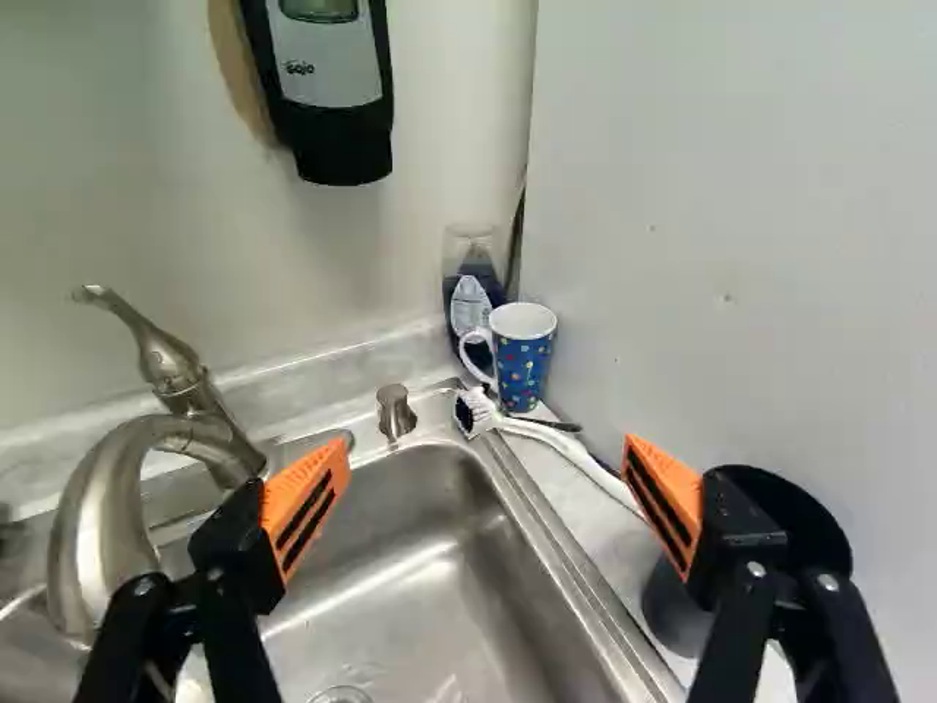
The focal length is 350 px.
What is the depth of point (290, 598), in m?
0.469
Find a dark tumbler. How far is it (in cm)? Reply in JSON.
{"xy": [677, 608], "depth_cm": 26.0}
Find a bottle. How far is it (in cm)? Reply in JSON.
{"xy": [473, 300], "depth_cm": 47.0}
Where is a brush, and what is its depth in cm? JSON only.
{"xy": [565, 443], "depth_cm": 43.8}
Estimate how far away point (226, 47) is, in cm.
29.4
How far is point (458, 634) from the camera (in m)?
0.465
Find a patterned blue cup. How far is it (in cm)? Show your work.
Position in the image: (521, 365)
Opposite edges: (489, 319), (544, 376)
Apparent size = √((544 − 489)² + (376 − 319)²) = 79 px
Physical size ≈ 10.6 cm
Distance from the camera = focal length × physical size ÷ apparent size = 350 × 10.6 ÷ 79 = 47.0 cm
